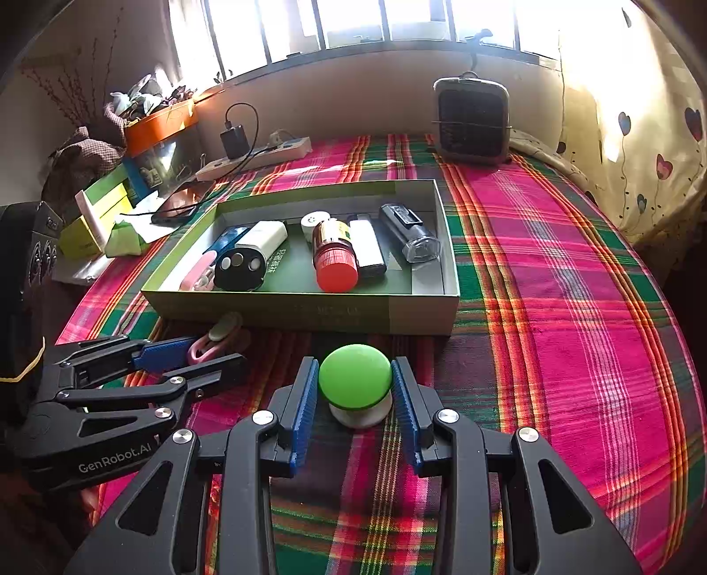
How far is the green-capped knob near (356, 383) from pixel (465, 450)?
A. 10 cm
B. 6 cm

B

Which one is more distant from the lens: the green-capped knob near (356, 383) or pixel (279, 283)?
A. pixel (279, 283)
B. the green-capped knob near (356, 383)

A

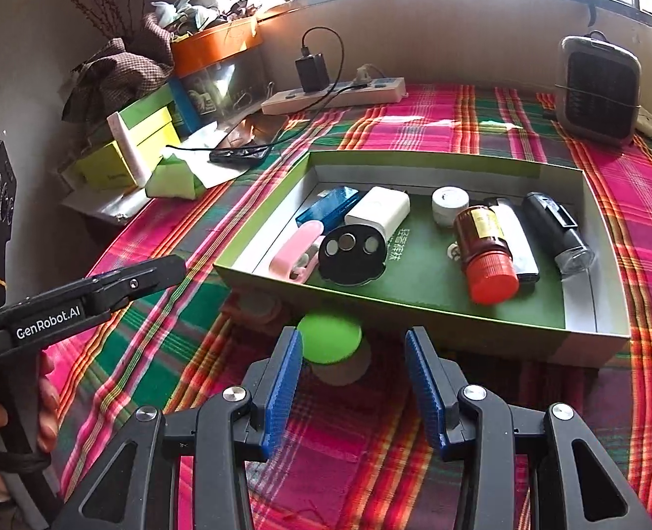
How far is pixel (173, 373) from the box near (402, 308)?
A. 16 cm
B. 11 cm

A

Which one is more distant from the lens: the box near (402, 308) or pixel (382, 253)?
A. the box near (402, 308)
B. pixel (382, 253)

B

